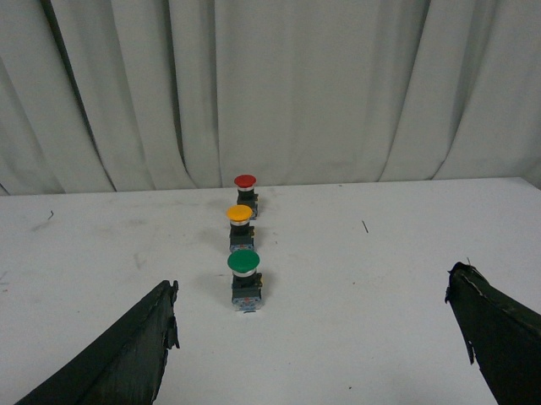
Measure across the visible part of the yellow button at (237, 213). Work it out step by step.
True size ≈ 3.7 cm
Edges: (226, 213), (252, 213)
Apparent size = 252 - 226 = 26 px
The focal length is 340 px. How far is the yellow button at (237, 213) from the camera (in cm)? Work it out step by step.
Distance = focal length × true size / apparent size = 340 × 3.7 / 26 = 48.4 cm
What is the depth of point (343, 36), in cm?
54.0
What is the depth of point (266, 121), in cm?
62.3
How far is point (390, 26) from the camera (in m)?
0.540
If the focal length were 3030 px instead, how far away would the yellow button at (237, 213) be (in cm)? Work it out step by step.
Distance = focal length × true size / apparent size = 3030 × 3.7 / 26 = 431.2 cm
